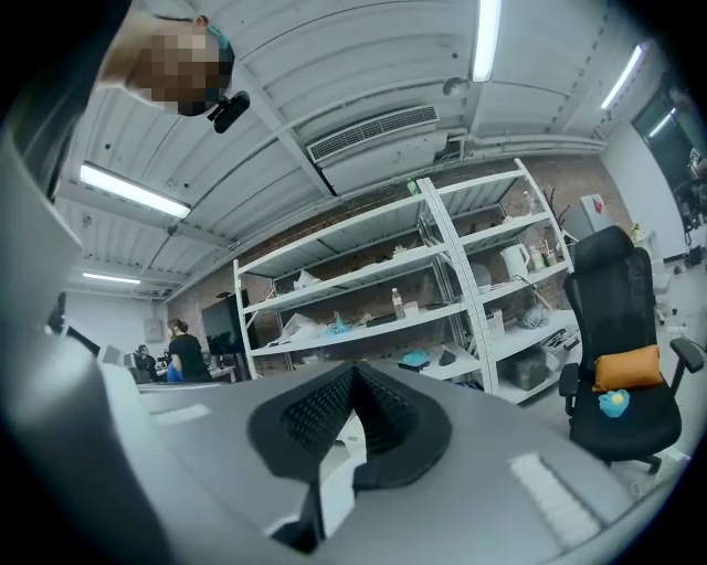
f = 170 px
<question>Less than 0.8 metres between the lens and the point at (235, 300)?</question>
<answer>No.</answer>
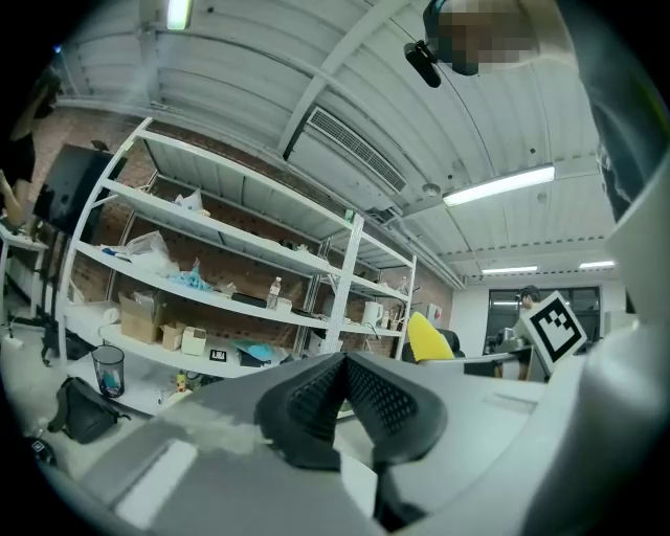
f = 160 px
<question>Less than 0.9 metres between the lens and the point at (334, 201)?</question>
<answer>No.</answer>
